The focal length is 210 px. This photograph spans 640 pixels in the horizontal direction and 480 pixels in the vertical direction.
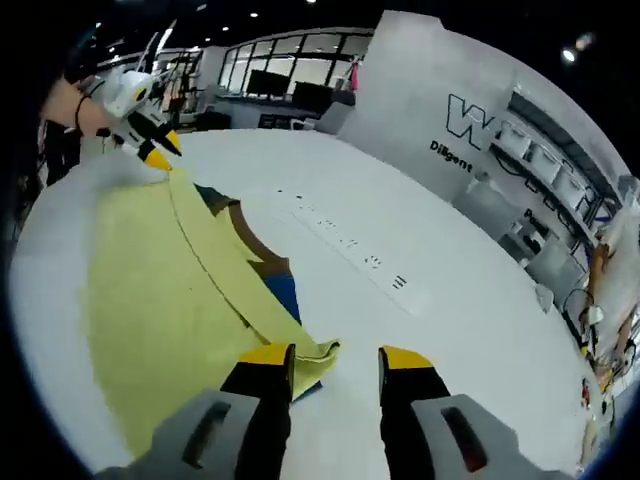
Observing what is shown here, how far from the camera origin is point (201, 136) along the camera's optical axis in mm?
471

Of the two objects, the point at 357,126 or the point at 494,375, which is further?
the point at 357,126

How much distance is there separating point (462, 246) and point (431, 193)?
0.34 m

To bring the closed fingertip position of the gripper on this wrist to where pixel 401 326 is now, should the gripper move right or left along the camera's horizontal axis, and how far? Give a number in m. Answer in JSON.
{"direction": "right", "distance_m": 0.061}

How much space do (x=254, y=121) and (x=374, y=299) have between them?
2158 millimetres

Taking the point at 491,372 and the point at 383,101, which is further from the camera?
the point at 383,101

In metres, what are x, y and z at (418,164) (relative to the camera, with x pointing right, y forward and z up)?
(0.984, 2.134, 0.986)

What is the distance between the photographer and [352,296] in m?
0.21

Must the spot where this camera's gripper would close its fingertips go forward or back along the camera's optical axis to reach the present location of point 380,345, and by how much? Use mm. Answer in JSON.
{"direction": "forward", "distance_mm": 50}

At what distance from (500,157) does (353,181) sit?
215.2 cm

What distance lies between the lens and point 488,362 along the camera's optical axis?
0.19 meters

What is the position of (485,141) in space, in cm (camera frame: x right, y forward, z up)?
(161.3, 157.0, 115.2)

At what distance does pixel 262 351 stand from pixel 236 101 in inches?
101.45

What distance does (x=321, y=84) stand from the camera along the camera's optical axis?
282.6 cm

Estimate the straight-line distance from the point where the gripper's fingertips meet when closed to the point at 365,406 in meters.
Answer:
0.07

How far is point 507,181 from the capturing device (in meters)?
1.56

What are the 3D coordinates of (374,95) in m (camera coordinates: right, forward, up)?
(0.497, 1.968, 1.833)

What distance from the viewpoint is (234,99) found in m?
1.79

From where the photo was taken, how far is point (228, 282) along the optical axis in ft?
0.56

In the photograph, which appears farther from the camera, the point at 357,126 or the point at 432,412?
the point at 357,126

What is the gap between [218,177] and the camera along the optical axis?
0.31m

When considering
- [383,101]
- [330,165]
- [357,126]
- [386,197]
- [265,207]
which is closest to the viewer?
[265,207]

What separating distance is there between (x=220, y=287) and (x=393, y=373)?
15.1cm

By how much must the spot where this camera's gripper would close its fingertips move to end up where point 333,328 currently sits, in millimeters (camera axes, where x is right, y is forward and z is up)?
(-10, 50, -13)

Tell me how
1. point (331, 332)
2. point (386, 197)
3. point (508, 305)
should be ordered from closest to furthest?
point (331, 332), point (508, 305), point (386, 197)

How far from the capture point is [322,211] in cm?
32.3

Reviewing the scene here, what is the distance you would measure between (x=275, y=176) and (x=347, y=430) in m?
0.39
